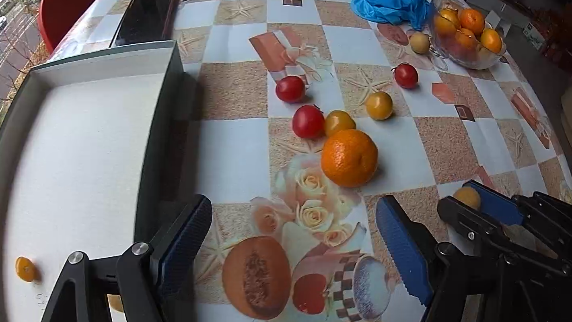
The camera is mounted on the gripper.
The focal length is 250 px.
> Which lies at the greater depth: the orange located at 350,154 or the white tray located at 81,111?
The white tray is the more distant one.
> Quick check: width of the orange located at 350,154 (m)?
Close to 0.036 metres.
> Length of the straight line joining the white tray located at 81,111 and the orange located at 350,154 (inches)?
Estimated: 9.5 inches.
